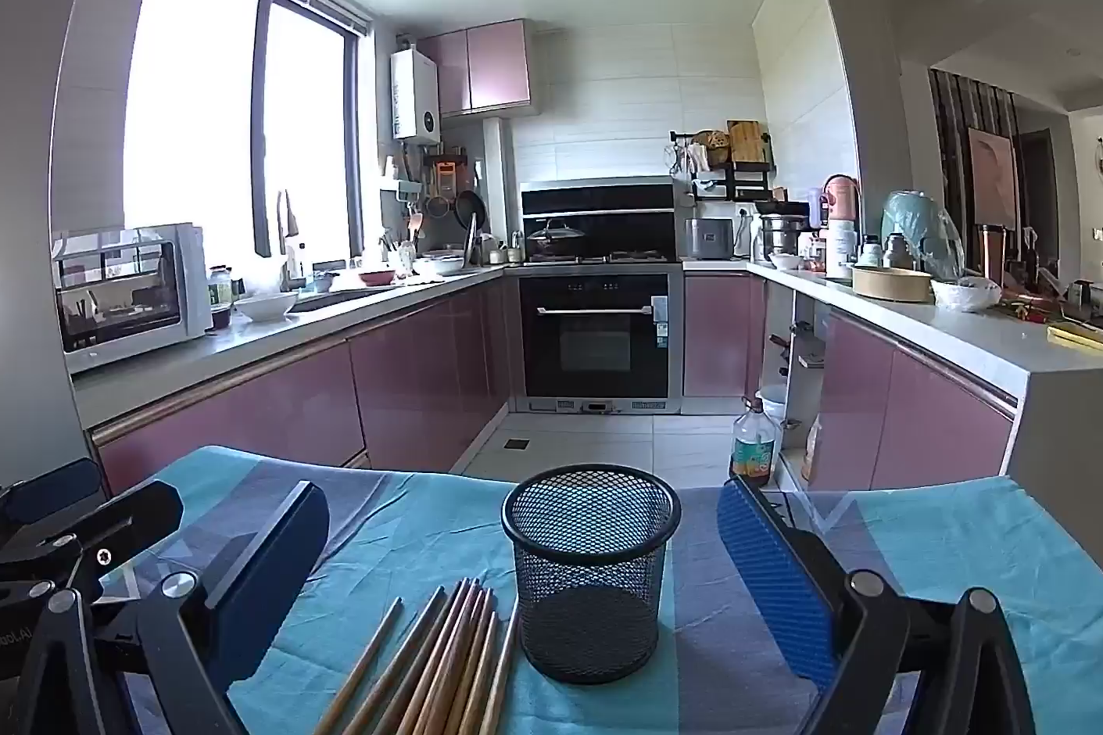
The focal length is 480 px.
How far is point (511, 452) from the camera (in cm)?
203.4
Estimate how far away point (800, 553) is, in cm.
7.4
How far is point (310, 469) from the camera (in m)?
0.42
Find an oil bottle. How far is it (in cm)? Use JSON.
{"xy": [752, 445], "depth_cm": 151.6}
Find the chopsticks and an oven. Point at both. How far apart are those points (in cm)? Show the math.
Chopsticks: pixel (440, 689), depth ≈ 18.6 cm
Oven: pixel (596, 335), depth ≈ 229.5 cm
Difference across the image ≈ 46.8 cm
Depth difference = 229.5 - 18.6 = 210.9 cm
Distance = √(difference across the image² + depth difference²) = √(46.8² + 210.9²) = 216.0 cm
